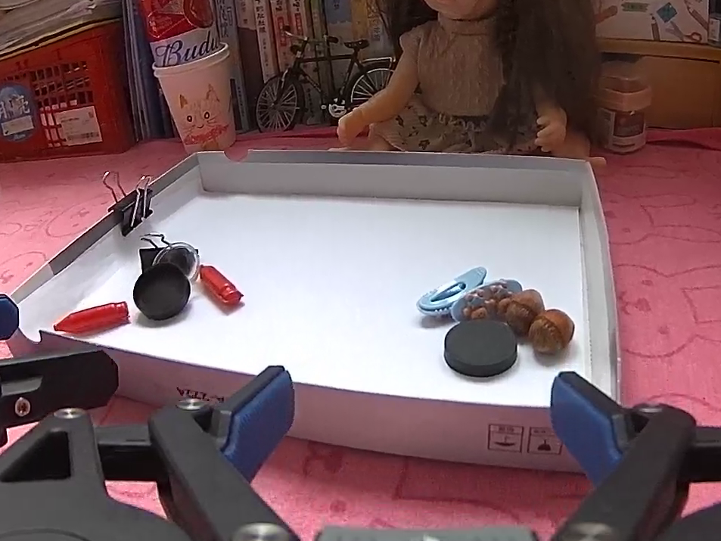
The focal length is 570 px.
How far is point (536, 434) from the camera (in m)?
0.182
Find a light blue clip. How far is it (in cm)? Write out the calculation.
Location: (436, 303)
Edges: (421, 311), (485, 277)
Size in pixels = sqrt((485 - 421)**2 + (311 - 277)**2) = 72 px
Real size ~ 3.6 cm
Depth = focal length * real size / size in pixels = 570 * 3.6 / 72 = 28.5 cm
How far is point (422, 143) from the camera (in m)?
0.477
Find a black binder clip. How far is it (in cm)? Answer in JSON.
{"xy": [133, 208], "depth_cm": 34.3}
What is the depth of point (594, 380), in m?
0.225
